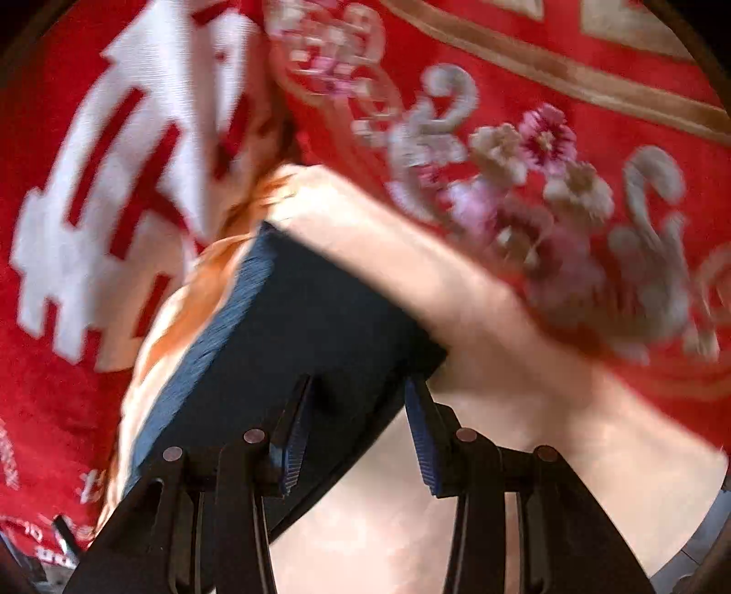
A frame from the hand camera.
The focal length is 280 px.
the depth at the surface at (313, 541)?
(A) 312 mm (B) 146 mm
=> B
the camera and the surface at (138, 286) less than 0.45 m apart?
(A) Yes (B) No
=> A
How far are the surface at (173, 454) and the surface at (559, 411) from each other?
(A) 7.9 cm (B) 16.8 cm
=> B
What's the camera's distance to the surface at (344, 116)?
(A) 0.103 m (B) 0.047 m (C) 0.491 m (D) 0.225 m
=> A
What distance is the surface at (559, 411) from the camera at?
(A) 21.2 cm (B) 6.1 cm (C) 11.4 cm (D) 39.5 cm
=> C
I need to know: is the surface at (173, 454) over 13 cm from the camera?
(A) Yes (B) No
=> B
